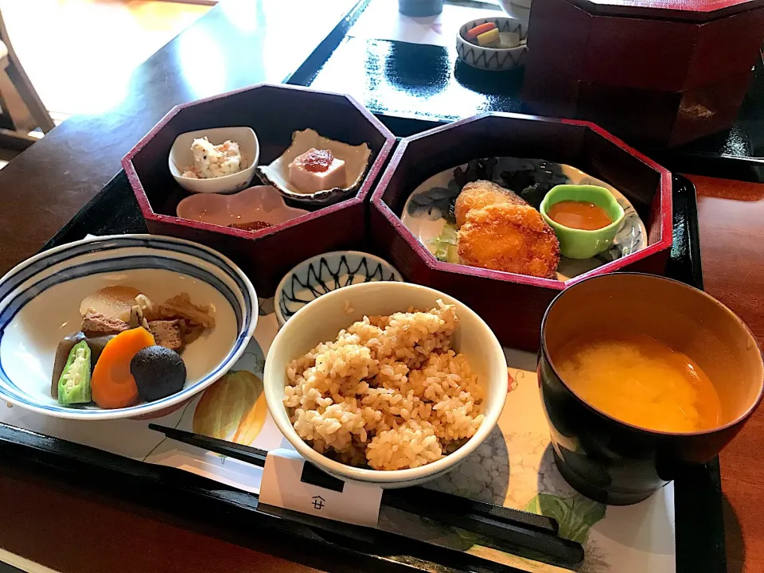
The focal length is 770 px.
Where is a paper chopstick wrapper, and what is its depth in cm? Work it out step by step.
Location: (317, 496)
Opposite edges: (263, 474), (379, 514)
Apparent span = sqrt((379 - 263)**2 + (514 - 474)**2) = 123 px
Real span ~ 5.4 cm
Depth = focal length * real span / apparent span = 770 * 5.4 / 123 = 33.8 cm
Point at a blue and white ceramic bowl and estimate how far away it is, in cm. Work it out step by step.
Location: (327, 278)
Opposite edges: (274, 297), (384, 260)
Apparent span = sqrt((384 - 274)**2 + (297 - 260)**2) = 116 px
Real span ~ 6.6 cm
Depth = focal length * real span / apparent span = 770 * 6.6 / 116 = 43.8 cm
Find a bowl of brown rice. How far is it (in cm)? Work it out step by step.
Location: (386, 382)
Opposite edges: (264, 382), (505, 384)
Apparent span = sqrt((505 - 264)**2 + (384 - 382)**2) = 241 px
Real span ~ 11.0 cm
Depth = focal length * real span / apparent span = 770 * 11.0 / 241 = 35.1 cm
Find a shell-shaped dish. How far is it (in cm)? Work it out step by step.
Location: (238, 208)
Opposite edges: (177, 208), (306, 211)
Apparent span = sqrt((306 - 177)**2 + (211 - 208)**2) = 129 px
Real span ~ 8.3 cm
Depth = focal length * real span / apparent span = 770 * 8.3 / 129 = 49.5 cm
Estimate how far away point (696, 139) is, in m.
0.54
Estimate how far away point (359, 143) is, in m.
0.53
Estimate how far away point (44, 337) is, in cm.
41.5
